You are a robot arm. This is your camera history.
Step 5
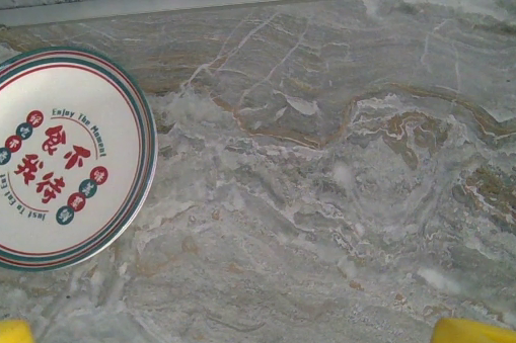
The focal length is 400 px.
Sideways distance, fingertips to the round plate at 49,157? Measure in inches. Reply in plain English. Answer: The side offset from the fingertips to the round plate at 49,157 works out to 6.3 inches to the left.
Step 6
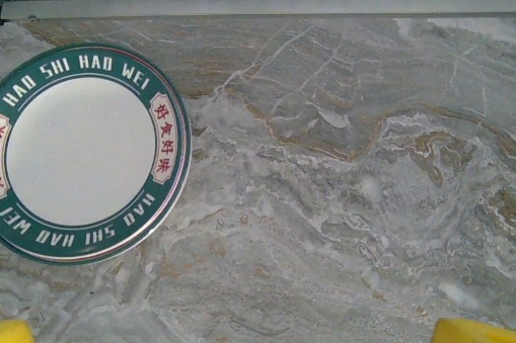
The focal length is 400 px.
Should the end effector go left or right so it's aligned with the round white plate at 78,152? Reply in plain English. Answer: Relative to my fingers, the round white plate at 78,152 is on my left.
